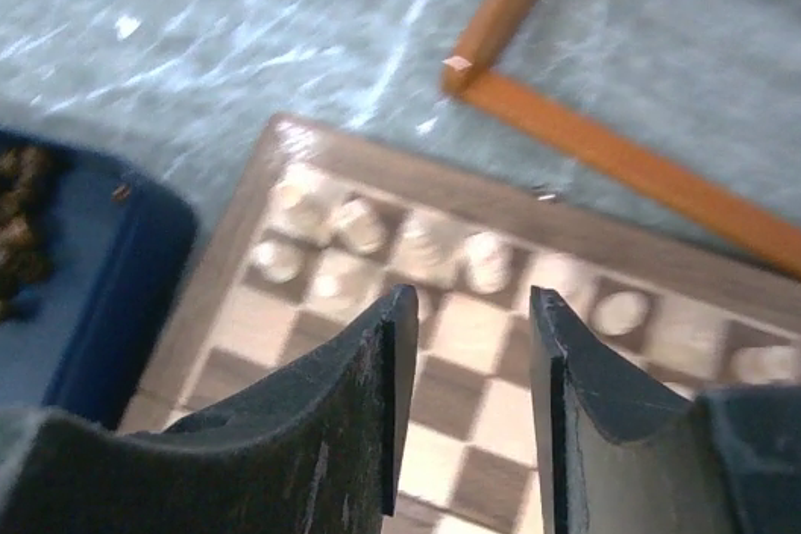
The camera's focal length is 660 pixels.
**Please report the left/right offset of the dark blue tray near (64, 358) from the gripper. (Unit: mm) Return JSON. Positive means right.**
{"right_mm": -172}

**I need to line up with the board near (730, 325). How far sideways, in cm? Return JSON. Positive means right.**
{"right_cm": 11.0}

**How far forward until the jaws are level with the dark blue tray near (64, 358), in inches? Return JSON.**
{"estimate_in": 1.8}

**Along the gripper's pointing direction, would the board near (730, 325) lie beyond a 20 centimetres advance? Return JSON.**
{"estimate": false}

